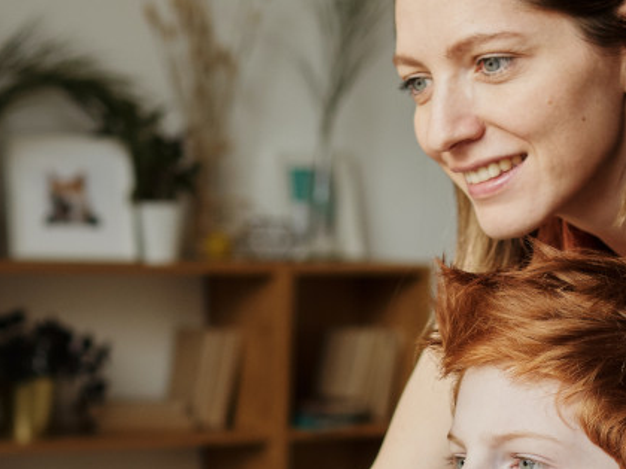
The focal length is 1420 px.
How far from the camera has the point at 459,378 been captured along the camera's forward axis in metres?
1.03

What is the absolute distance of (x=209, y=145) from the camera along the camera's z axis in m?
3.91

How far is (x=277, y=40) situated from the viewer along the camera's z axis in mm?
4034

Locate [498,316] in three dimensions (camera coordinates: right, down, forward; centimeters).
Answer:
(13, 6, 100)

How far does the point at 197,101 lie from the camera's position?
3877mm

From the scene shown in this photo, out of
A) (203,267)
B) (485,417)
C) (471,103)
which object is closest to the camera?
(485,417)

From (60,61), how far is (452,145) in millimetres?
2654

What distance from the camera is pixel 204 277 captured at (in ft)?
13.0

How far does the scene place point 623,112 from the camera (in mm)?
1197

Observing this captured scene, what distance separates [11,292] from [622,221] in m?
2.69

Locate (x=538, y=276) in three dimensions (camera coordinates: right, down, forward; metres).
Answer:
(0.16, 0.03, 1.03)

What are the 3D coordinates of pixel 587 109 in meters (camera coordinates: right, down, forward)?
(0.22, -0.10, 1.16)

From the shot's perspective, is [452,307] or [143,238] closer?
[452,307]

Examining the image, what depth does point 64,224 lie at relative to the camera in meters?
3.55

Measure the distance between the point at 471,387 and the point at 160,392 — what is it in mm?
2962

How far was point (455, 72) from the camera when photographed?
1.17 meters

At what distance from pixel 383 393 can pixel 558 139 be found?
2800 millimetres

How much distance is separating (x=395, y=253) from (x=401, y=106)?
0.44 m

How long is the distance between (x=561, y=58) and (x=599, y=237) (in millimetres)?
196

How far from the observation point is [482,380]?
3.24ft

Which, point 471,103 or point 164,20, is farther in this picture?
point 164,20

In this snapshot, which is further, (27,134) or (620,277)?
(27,134)

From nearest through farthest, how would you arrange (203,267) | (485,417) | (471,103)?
1. (485,417)
2. (471,103)
3. (203,267)
